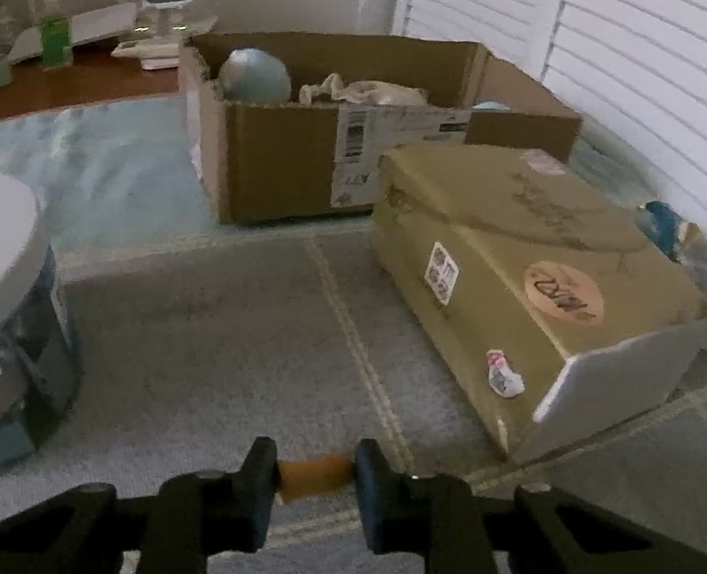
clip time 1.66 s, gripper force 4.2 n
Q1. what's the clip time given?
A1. 1.66 s

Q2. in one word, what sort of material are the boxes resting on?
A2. fabric

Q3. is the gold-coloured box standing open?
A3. no, it's closed

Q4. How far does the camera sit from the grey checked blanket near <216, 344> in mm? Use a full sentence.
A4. The z-distance from the camera to the grey checked blanket near <216, 344> is 208 mm.

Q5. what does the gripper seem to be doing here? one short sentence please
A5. it seems to be holding or moving a small orange object.

